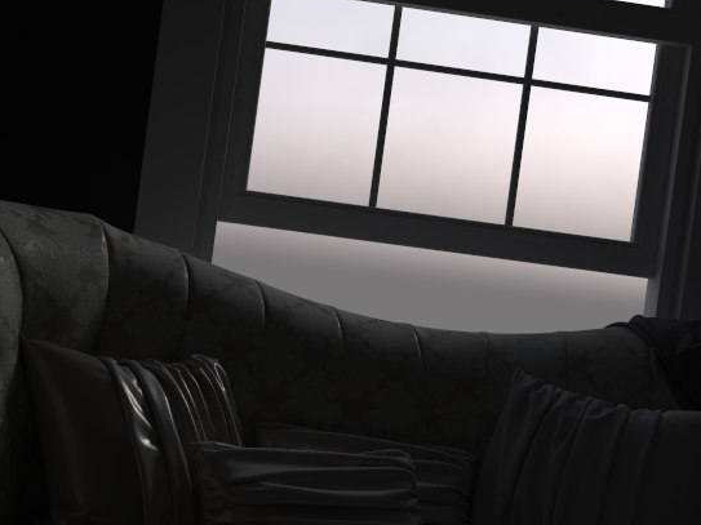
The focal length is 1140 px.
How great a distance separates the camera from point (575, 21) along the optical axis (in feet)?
11.6

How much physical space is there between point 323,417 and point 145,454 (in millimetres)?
593

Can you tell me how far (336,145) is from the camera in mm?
3518

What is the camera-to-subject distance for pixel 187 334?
278 cm

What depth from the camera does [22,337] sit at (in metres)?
2.44

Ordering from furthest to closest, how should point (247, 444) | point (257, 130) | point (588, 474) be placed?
1. point (257, 130)
2. point (247, 444)
3. point (588, 474)

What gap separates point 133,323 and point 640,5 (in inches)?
73.9

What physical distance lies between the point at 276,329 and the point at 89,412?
636 mm

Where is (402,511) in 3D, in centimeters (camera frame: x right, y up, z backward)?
(11, -53, -246)

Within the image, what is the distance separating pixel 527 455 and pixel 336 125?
1.29m

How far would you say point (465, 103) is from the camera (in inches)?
141

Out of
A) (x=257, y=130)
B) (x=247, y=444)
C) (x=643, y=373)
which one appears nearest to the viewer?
(x=247, y=444)

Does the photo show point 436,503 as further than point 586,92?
No

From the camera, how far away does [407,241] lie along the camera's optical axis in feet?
11.5

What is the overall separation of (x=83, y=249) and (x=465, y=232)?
4.34ft

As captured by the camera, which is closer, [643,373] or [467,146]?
[643,373]

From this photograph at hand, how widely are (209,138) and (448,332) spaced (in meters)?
0.94

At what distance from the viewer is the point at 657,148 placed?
143 inches

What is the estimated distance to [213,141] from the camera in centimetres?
341

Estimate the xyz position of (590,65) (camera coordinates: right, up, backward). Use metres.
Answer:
(0.74, 0.61, -3.62)

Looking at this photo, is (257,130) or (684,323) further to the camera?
(257,130)

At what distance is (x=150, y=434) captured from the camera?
7.84 feet

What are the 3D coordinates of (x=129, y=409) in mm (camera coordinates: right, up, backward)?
(-465, -310, -2382)
